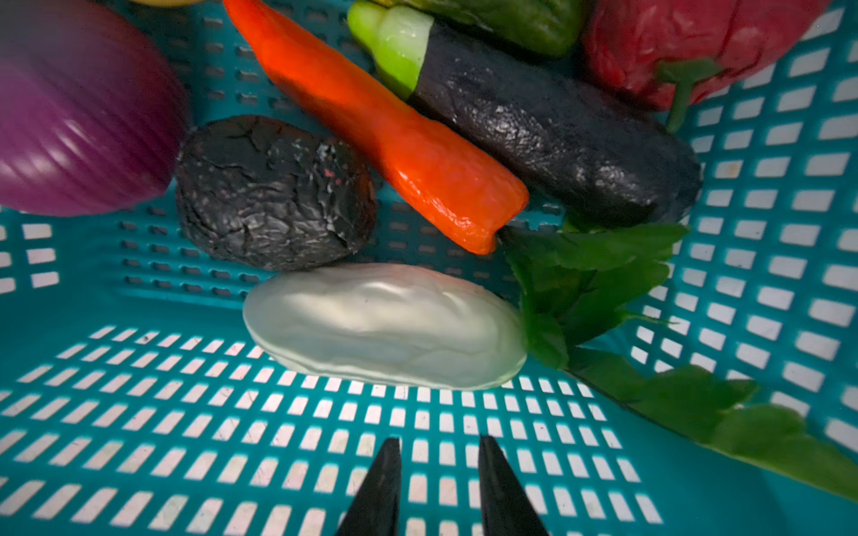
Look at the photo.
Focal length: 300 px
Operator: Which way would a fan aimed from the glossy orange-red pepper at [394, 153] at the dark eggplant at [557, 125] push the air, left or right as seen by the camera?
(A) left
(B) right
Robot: B
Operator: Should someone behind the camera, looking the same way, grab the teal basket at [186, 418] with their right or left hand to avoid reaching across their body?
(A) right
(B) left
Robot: B
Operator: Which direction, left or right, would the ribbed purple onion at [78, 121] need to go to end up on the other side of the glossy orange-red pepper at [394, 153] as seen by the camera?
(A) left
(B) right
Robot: B
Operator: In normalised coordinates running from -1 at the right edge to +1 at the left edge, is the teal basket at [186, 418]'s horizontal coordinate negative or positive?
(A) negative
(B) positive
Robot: B
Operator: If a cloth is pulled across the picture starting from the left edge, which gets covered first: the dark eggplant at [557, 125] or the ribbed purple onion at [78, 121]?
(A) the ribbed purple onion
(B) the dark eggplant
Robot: A
